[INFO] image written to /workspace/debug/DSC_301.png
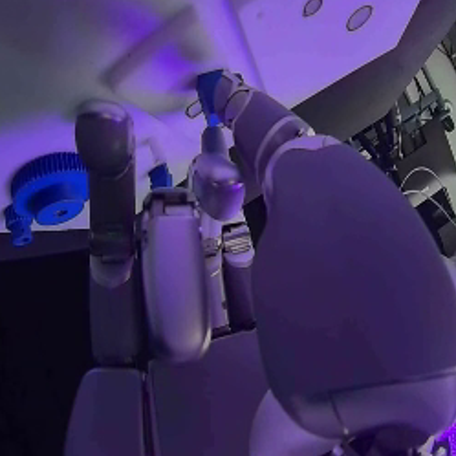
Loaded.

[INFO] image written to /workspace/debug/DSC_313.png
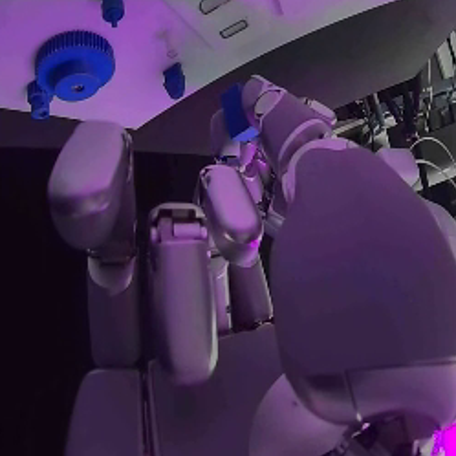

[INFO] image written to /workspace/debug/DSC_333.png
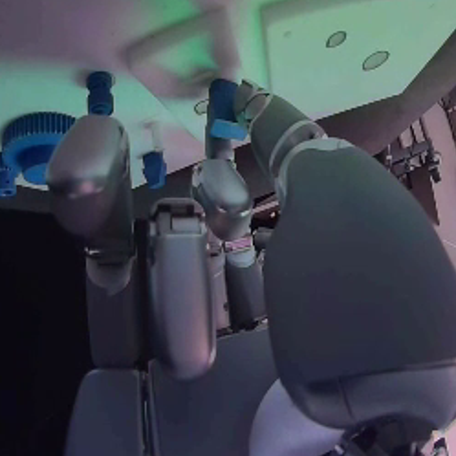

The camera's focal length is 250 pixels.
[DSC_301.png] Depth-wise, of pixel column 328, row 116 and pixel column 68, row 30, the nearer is pixel column 68, row 30.
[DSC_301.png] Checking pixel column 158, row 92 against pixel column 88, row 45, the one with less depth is pixel column 88, row 45.
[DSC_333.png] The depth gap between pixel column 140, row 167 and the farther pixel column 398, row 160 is 98.3 cm.
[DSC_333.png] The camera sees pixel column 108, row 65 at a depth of 10.2 cm.
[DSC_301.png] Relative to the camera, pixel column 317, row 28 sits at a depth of 12.0 cm.
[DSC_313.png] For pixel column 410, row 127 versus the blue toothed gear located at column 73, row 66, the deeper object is pixel column 410, row 127.
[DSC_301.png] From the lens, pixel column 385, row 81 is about 29.5 cm away.
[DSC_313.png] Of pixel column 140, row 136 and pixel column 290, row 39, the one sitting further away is pixel column 140, row 136.
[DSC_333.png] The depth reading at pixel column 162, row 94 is 12.3 cm.
